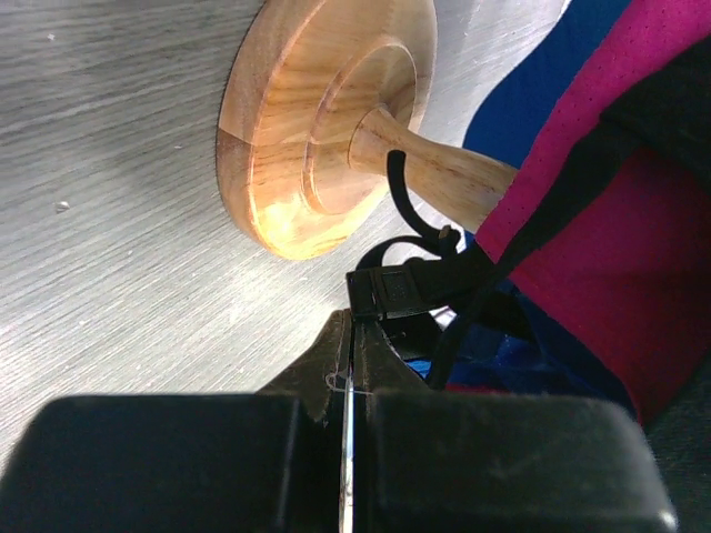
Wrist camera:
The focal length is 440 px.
Which sits closer to the camera, pixel (473, 287) or pixel (407, 486), in this frame?
Pixel (407, 486).
How much distance separates the camera from pixel (481, 51)?
About 36.8 centimetres.
Which has the larger distance to the camera, pixel (372, 317) or pixel (399, 433)?
Pixel (372, 317).
Camera distance of pixel (173, 483)?
About 3.0 centimetres.
